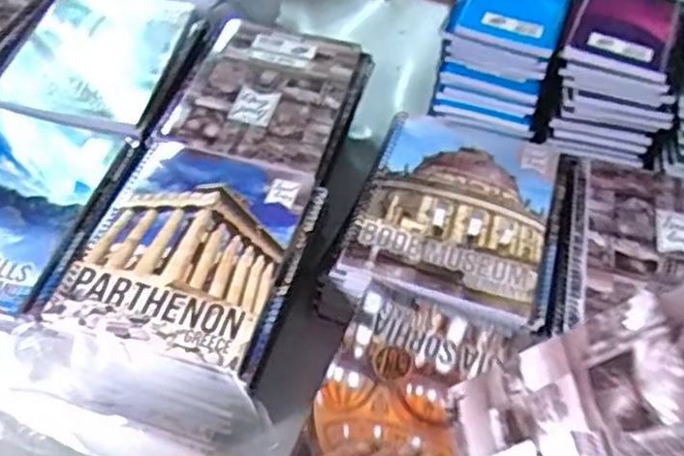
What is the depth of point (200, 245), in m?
0.516
